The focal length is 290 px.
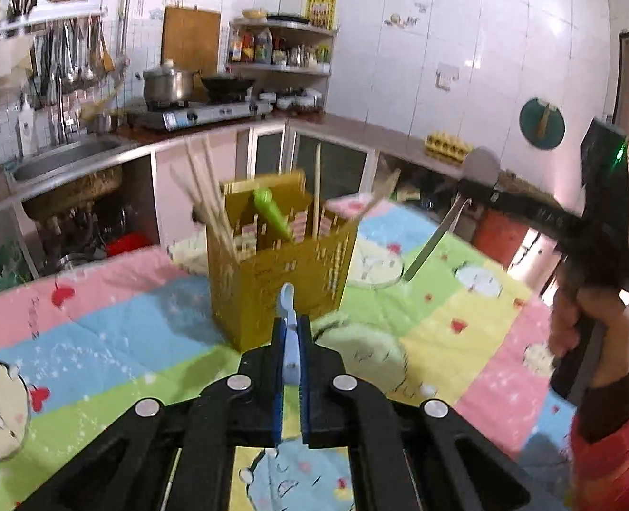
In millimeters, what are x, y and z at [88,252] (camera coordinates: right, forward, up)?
(-991, 1015, 11)

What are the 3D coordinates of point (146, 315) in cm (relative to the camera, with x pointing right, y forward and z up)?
(-20.3, 31.0, -7.4)

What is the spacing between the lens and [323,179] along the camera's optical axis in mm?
1696

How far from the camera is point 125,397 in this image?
22.3 cm

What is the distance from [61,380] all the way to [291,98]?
81.73 inches

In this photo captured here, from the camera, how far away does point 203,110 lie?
113.5 centimetres

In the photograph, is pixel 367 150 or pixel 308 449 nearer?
pixel 308 449

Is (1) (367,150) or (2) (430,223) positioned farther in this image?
(1) (367,150)

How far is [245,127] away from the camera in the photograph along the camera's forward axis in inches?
51.92

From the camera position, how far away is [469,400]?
28.9 centimetres

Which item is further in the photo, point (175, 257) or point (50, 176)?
point (50, 176)

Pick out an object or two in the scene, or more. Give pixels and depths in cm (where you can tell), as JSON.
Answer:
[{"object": "light blue spoon", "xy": [288, 327]}, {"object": "green utensil", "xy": [272, 210], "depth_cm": 30.9}, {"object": "colourful cartoon tablecloth", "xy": [101, 355], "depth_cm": 24.9}, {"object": "yellow slotted utensil holder", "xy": [281, 265], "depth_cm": 27.3}]

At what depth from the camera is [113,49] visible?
914mm

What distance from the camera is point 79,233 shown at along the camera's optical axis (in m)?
1.050

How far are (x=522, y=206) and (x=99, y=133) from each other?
1518mm

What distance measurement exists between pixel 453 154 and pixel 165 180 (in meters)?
1.491

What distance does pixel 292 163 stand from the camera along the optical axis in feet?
5.644

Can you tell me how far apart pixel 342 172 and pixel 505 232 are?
40.63 inches
